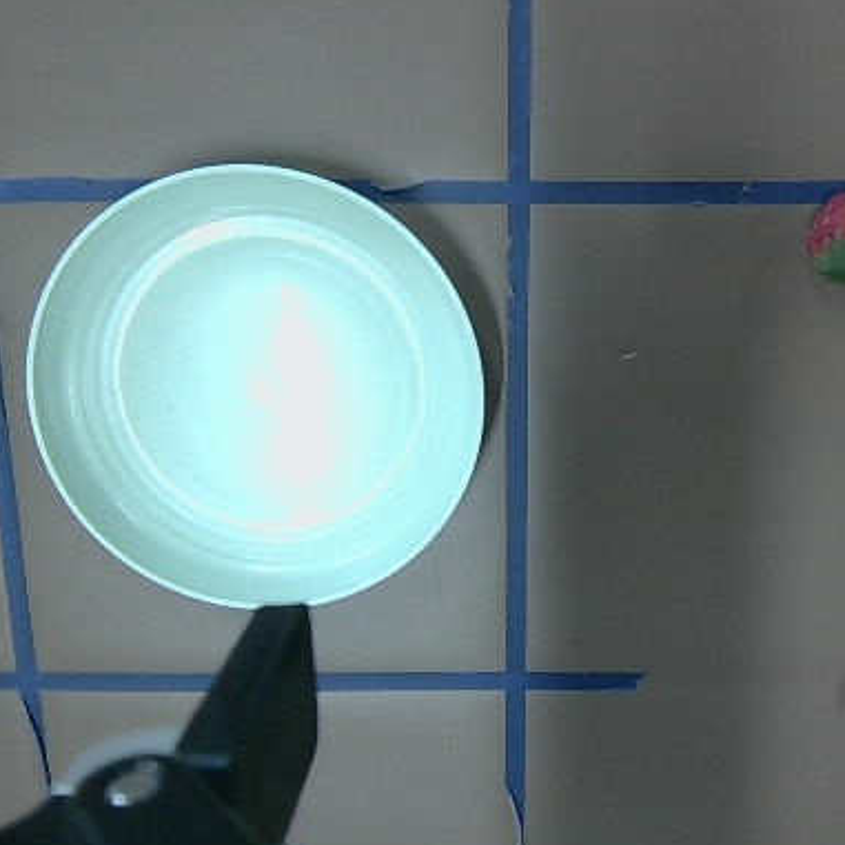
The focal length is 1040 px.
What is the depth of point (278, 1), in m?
0.431
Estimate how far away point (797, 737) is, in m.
0.514
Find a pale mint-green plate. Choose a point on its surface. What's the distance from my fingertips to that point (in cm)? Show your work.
Where the fingertips would meet: at (622, 629), depth ≈ 15.9 cm
Pale mint-green plate: at (258, 382), depth ≈ 46.1 cm
Forward = object depth - fingertip depth = 46.1 - 15.9 = 30.2 cm
Right of the fingertips ≈ -14.0 cm
Down from the fingertips ≈ -3.6 cm
Straight-line distance = sqrt(forward^2 + right^2 + down^2) = sqrt(30.2^2 + (-14.0)^2 + (-3.6)^2) = 33.5 cm
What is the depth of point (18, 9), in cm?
43.1
